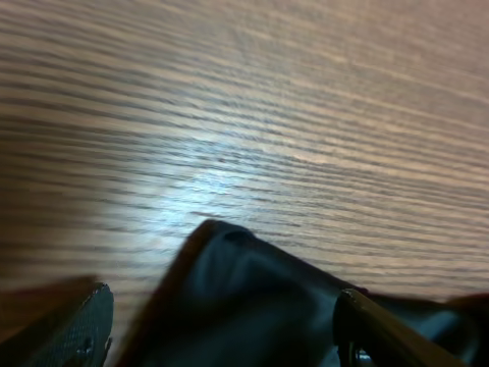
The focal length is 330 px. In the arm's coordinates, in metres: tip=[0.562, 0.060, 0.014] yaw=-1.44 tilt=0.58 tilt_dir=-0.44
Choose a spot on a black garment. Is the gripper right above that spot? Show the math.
Black garment: pixel (239, 311)
Where the gripper would land: (207, 287)
Error right in the image ≈ 0.012 m
Error up in the image ≈ -0.010 m
Image right, in the arm's axes = (cos(yaw), sin(yaw)) = (cos(-1.44), sin(-1.44)) = (0.130, -0.991)
Image up, in the arm's axes = (-sin(yaw), cos(yaw)) = (0.991, 0.130)
Move = error right * image right + error up * image up = 0.012 * (0.130, -0.991) + (-0.010) * (0.991, 0.130) = (-0.008, -0.013) m
New position = tip + move = (0.562, 0.060) + (-0.008, -0.013) = (0.554, 0.047) m
Length of the move = sqrt((-0.008)^2 + (-0.013)^2) = 0.015 m
Lined up (within 0.02 m)? 0.015 < 0.02, so yes
